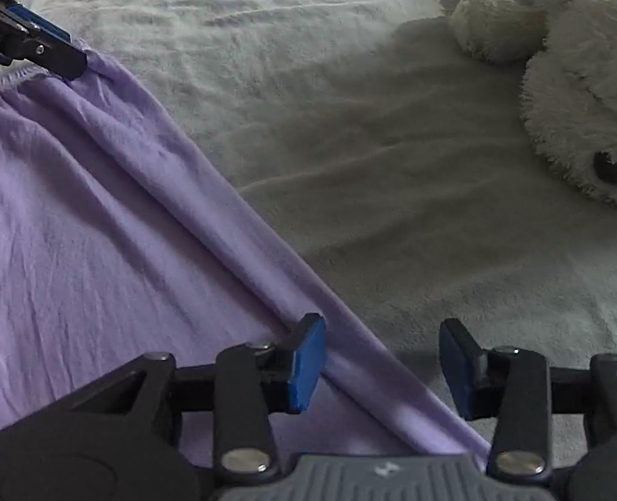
Is it the spot at (243, 269) or the spot at (523, 360) that's farther from the camera?
the spot at (243, 269)
camera to the lilac garment at (65, 236) distance pls
181 millimetres
In this picture, how far from the camera is the spot at (188, 197)?
193 millimetres
Could you check which is nearer to the camera, the spot at (206, 34) or the spot at (8, 210)?
the spot at (8, 210)
